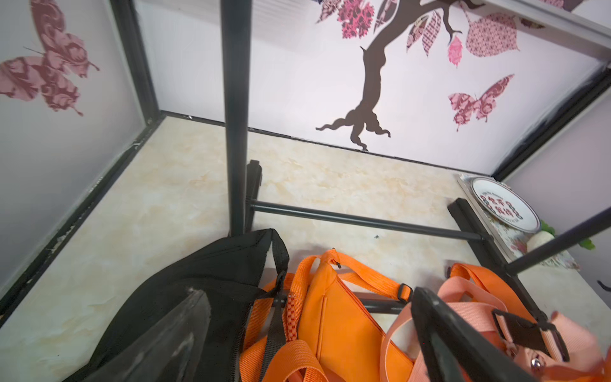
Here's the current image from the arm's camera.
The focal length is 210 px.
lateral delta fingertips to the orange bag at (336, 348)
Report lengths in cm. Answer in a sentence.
To be in line with the orange bag at (336, 348), the fingertips should slide 3.7 cm right.
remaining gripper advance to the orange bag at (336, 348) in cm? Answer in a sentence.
Along where the gripper points, the separation between its tips and the orange bag at (336, 348) is 9.3 cm.
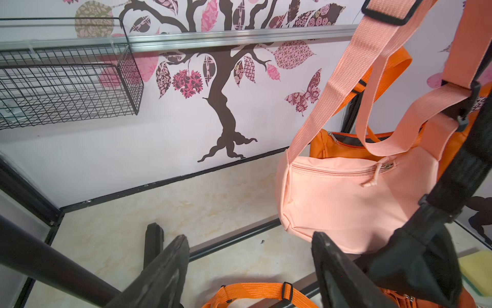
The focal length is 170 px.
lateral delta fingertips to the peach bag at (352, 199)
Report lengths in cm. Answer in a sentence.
To be in line with the peach bag, the fingertips should slide 17.8 cm right.
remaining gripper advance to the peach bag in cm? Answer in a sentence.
Along where the gripper points, the separation between its tips and the peach bag is 16.0 cm.
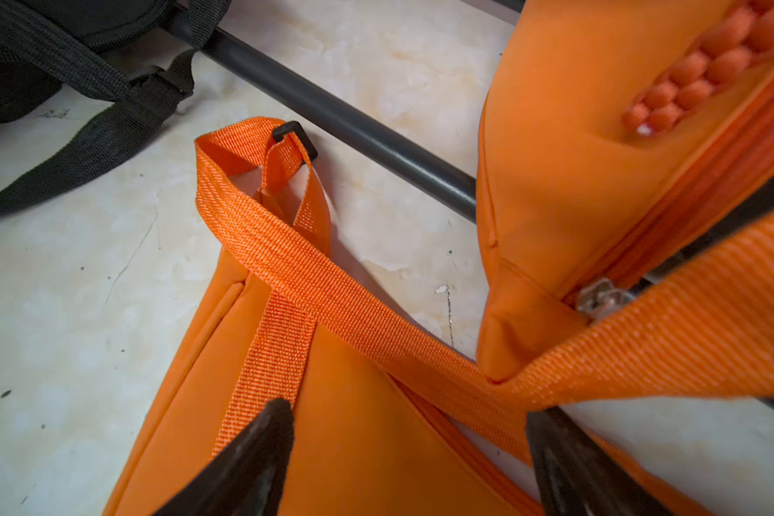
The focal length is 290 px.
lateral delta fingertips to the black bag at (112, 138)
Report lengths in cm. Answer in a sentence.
To be in line with the black bag, the fingertips should slide 18.6 cm left.
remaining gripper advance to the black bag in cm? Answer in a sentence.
Along where the gripper points, the separation between its tips and the black bag is 12.7 cm.
